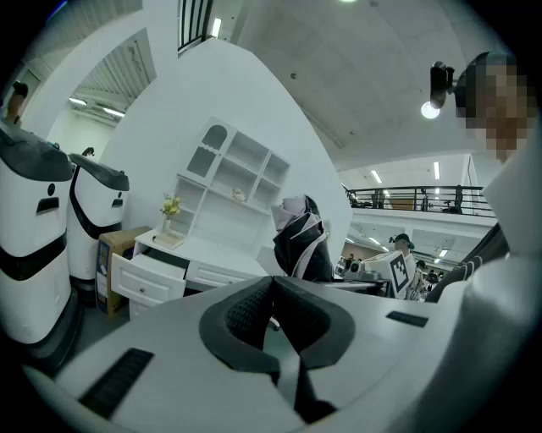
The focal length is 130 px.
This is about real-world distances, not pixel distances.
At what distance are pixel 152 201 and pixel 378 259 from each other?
173.0cm

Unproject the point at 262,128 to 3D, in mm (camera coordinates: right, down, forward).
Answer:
(-114, -1157, 1518)

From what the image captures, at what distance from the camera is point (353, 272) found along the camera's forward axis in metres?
0.211

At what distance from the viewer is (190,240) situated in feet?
3.578

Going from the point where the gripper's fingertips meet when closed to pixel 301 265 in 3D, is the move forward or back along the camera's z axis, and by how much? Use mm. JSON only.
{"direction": "forward", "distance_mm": 56}

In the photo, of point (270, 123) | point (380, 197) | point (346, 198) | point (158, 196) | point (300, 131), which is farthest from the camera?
point (380, 197)

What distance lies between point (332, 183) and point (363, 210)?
324.8 cm

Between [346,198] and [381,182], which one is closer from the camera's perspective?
[346,198]

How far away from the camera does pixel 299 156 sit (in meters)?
1.796

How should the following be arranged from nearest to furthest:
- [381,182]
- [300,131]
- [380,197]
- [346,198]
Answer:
[300,131], [346,198], [380,197], [381,182]

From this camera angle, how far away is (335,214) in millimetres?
2230

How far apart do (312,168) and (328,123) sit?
12.618ft

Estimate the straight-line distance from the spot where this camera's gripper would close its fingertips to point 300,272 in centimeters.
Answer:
6.8

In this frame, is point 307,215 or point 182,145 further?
point 182,145

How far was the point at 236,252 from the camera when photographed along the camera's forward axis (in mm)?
1373

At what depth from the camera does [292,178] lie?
176.6 cm

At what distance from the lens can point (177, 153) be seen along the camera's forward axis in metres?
1.148

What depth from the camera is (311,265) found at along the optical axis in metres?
0.164

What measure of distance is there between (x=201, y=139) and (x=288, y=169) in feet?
3.216

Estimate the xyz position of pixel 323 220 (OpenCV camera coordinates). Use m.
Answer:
(0.895, 0.087, 2.091)

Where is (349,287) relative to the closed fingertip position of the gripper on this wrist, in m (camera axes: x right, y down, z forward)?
(0.098, 0.046, 0.035)

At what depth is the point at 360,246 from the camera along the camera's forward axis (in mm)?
5584

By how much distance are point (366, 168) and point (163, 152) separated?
22.178 feet

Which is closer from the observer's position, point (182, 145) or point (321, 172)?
point (182, 145)

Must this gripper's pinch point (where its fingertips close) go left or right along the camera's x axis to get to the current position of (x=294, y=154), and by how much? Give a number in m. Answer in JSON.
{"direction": "right", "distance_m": 0.326}

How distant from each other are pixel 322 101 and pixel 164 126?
4.674 metres

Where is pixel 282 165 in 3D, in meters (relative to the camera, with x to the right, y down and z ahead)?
(0.136, -0.624, 1.527)
